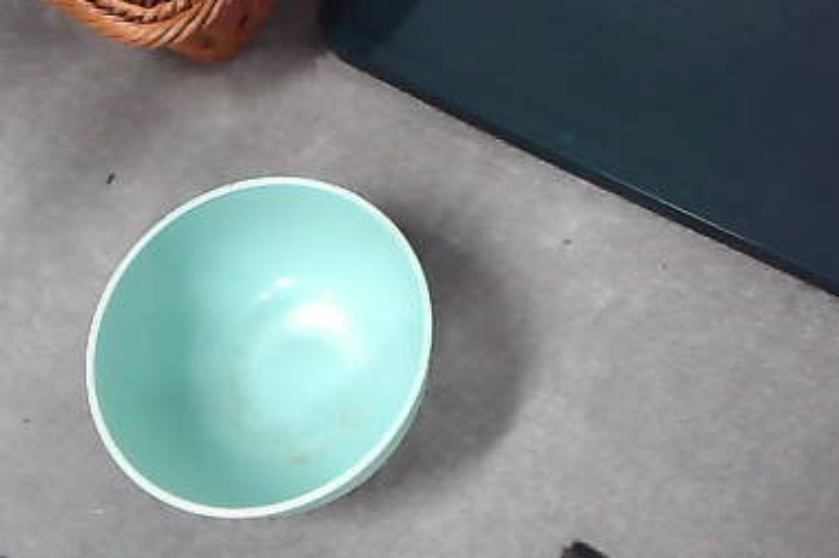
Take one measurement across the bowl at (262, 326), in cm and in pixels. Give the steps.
True size: about 12.1 cm
Opposite edges: (87, 347), (430, 347)
Size in the image = 430 - 87 = 343 px
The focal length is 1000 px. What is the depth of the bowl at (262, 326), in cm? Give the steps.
Depth = focal length * true size / size in the image = 1000 * 12.1 / 343 = 35.3 cm
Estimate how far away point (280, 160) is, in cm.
41.7
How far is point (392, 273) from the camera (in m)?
0.345
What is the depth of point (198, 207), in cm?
35.5
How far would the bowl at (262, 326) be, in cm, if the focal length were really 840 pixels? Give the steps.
Depth = focal length * true size / size in the image = 840 * 12.1 / 343 = 29.6 cm
